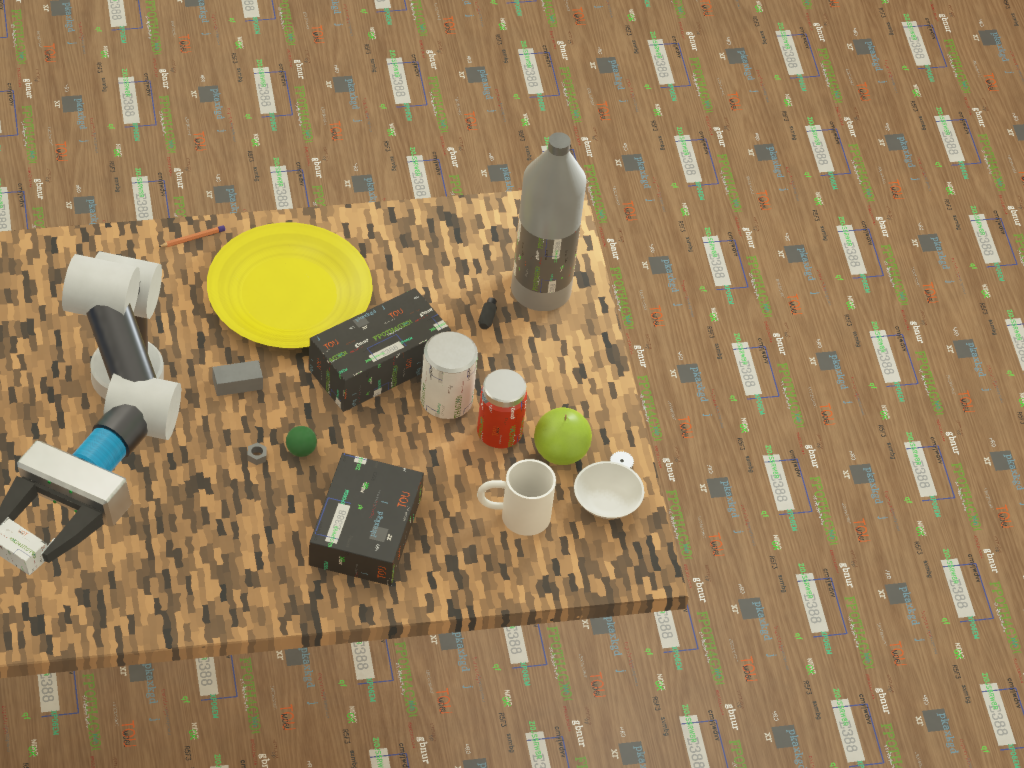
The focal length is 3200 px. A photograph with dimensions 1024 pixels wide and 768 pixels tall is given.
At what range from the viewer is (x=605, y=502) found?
438.5cm

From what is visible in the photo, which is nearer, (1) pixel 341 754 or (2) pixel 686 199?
(1) pixel 341 754

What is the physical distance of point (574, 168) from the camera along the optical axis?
4416mm

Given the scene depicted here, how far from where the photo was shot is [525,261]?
4533mm

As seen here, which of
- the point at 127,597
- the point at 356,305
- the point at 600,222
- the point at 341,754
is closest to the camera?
the point at 127,597

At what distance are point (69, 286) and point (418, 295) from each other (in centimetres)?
57.9

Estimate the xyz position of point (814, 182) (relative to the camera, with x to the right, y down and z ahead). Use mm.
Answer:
(546, -364, 5777)

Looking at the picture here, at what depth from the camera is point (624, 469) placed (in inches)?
173.18

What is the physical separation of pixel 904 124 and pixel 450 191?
2.832 ft

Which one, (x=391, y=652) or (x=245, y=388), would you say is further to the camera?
(x=391, y=652)

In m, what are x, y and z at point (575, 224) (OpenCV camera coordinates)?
(0.089, -0.223, 4.478)

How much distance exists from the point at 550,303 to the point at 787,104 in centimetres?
144.0

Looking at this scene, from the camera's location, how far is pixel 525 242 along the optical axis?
4.506 meters

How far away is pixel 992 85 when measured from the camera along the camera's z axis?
596.7cm

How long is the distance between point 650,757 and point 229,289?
103.2 centimetres

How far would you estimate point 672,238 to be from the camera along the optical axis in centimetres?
566.6

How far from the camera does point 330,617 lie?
423.7cm
